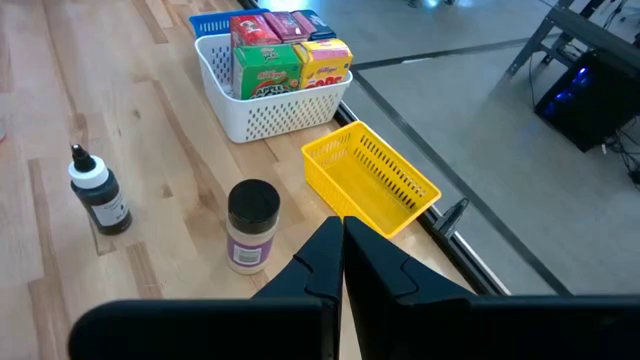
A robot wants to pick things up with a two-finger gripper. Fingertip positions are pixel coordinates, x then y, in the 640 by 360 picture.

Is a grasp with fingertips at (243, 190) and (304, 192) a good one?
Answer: No

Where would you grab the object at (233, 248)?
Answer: [[216, 215], [287, 221]]

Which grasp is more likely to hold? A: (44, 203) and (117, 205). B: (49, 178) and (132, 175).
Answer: B

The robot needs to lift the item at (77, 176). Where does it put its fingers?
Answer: [[78, 202], [107, 156]]

